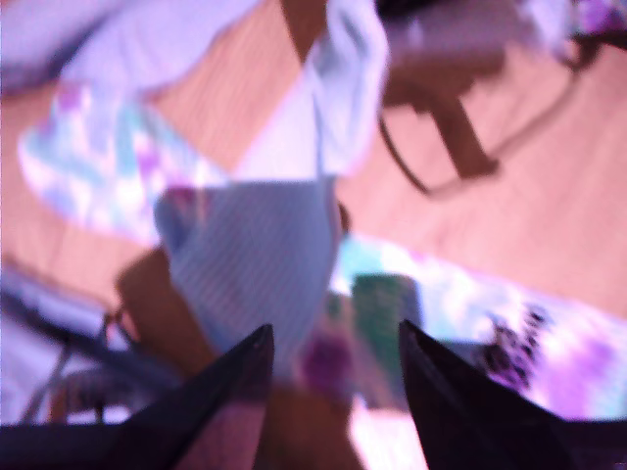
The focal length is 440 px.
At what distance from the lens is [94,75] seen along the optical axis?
244 millimetres

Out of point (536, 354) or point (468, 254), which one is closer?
point (536, 354)

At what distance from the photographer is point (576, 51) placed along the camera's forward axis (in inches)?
9.81

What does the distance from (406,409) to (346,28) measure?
0.17 metres

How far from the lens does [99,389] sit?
0.573 feet

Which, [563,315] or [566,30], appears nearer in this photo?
[563,315]

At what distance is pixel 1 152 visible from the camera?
24.7 centimetres

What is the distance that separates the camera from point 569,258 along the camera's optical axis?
224 millimetres

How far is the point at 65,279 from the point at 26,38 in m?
0.12

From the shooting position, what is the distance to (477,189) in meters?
0.23

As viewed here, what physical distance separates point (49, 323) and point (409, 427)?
17.7cm

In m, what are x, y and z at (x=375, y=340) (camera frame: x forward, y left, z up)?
(0.214, -0.027, -0.048)

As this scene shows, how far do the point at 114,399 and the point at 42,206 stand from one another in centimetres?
12.3

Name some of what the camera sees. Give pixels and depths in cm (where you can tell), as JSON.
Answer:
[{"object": "white sock", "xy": [260, 259], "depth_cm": 19.6}, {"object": "tie-dye sock", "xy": [470, 313]}]

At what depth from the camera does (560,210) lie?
0.754 feet

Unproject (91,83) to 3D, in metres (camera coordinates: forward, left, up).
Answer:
(0.245, 0.126, 0.086)

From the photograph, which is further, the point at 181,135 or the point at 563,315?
the point at 181,135

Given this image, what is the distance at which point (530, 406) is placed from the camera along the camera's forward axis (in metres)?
0.08
